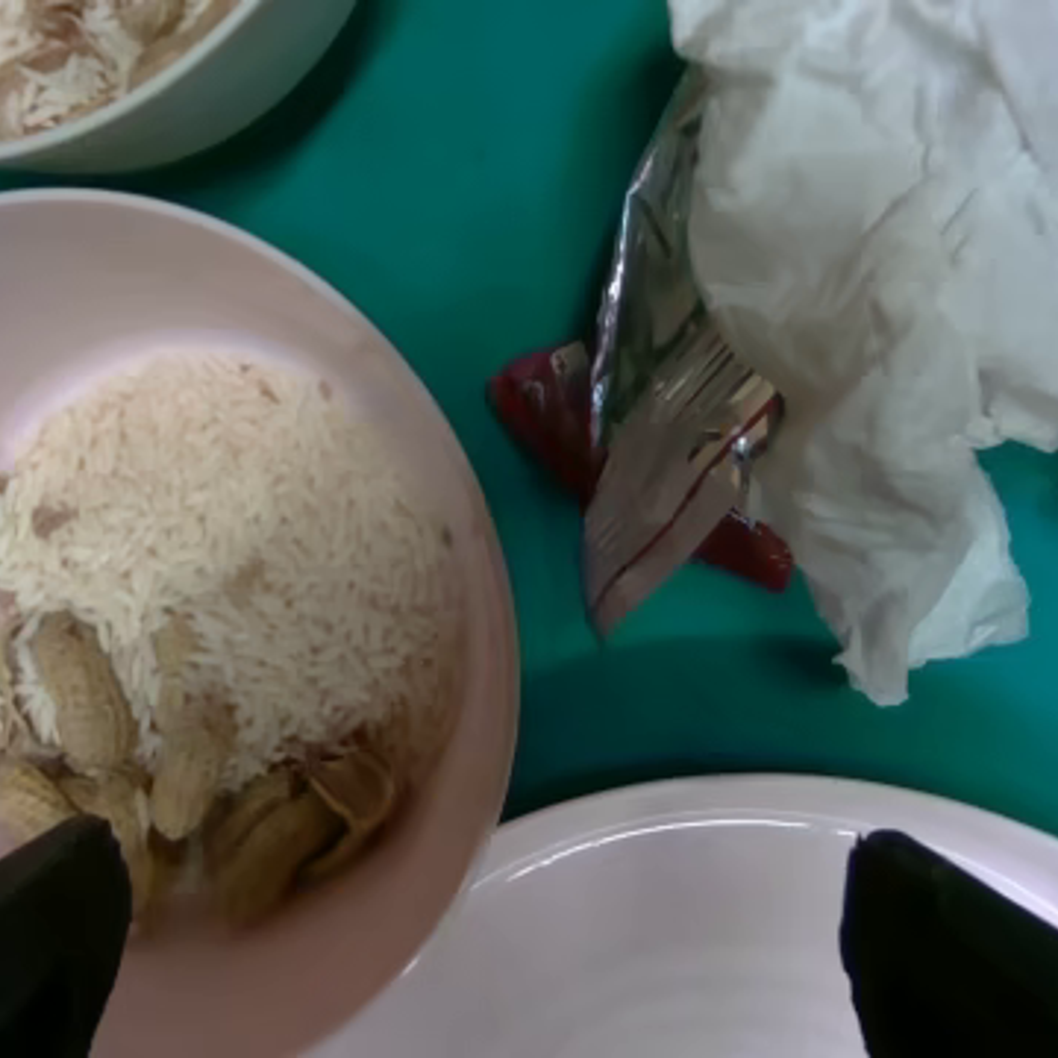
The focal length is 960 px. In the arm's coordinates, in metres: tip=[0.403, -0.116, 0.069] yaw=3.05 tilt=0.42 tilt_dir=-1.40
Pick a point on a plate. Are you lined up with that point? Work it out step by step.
Plate: at (639, 941)
Spot straight below the gripper: (508, 771)
Error right in the image: about 0.020 m
Error up in the image: about -0.038 m
Image right, in the arm's axes = (cos(yaw), sin(yaw)) = (cos(3.05), sin(3.05)) = (-0.996, 0.091)
Image up, in the arm's axes = (-sin(yaw), cos(yaw)) = (-0.091, -0.996)
Move = error right * image right + error up * image up = 0.020 * (-0.996, 0.091) + (-0.038) * (-0.091, -0.996) = (-0.016, 0.040) m
New position = tip + move = (0.403, -0.116) + (-0.016, 0.040) = (0.387, -0.076) m
Length of the move = sqrt((-0.016)^2 + 0.040^2) = 0.043 m
Lined up (within 0.02 m)? 0.043 >= 0.02, so no
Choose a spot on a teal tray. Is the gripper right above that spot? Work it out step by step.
Teal tray: at (430, 174)
Spot straight below the gripper: (508, 771)
Error right in the image: about -0.017 m
Error up in the image: about 0.089 m
Image right, in the arm's axes = (cos(yaw), sin(yaw)) = (cos(3.05), sin(3.05)) = (-0.996, 0.091)
Image up, in the arm's axes = (-sin(yaw), cos(yaw)) = (-0.091, -0.996)
Move = error right * image right + error up * image up = -0.017 * (-0.996, 0.091) + 0.089 * (-0.091, -0.996) = (0.009, -0.090) m
New position = tip + move = (0.403, -0.116) + (0.009, -0.090) = (0.412, -0.206) m
Length of the move = sqrt(0.009^2 + (-0.090)^2) = 0.090 m
Lined up (within 0.02 m)? 0.090 >= 0.02, so no
